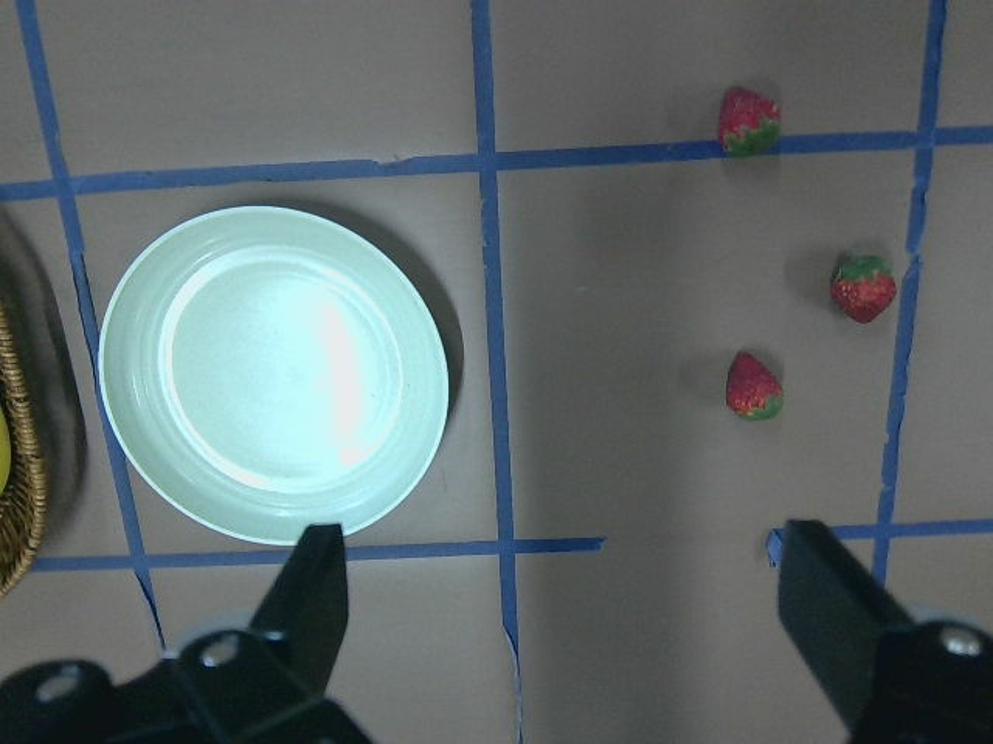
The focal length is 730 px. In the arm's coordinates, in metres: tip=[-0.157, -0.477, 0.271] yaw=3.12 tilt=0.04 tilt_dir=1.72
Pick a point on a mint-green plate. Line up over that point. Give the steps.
Mint-green plate: pixel (273, 372)
Where the gripper would land: (535, 321)
Offset right in the image ≈ -0.154 m
Offset up in the image ≈ -0.027 m
Image right, in the arm's axes = (cos(yaw), sin(yaw)) = (cos(3.12), sin(3.12)) = (-1.000, 0.022)
Image up, in the arm's axes = (-sin(yaw), cos(yaw)) = (-0.022, -1.000)
Move = offset right · image right + offset up · image up = -0.154 · (-1.000, 0.022) + (-0.027) · (-0.022, -1.000) = (0.155, 0.024) m
Target = tip + move = (-0.157, -0.477) + (0.155, 0.024) = (-0.002, -0.453) m
Length of the move = √(0.155² + 0.024²) = 0.157 m
Already lined up (within 0.02 m)? 0.157 ≥ 0.02, so no
